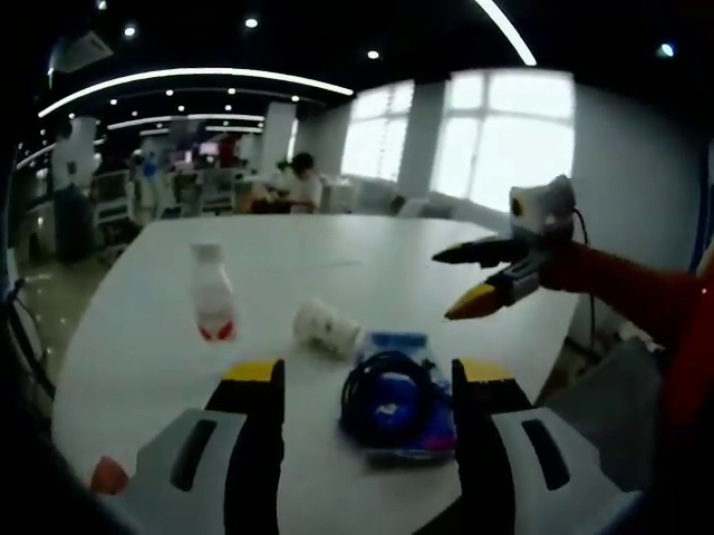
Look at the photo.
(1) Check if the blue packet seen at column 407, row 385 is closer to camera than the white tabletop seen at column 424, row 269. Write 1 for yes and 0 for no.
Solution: 1
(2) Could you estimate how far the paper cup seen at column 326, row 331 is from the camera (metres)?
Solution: approximately 0.315 metres
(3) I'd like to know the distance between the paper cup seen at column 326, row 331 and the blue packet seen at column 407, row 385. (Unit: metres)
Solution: approximately 0.132 metres
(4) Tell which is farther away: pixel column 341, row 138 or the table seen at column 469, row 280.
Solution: pixel column 341, row 138
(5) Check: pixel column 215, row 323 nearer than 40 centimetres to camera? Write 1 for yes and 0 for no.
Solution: 1
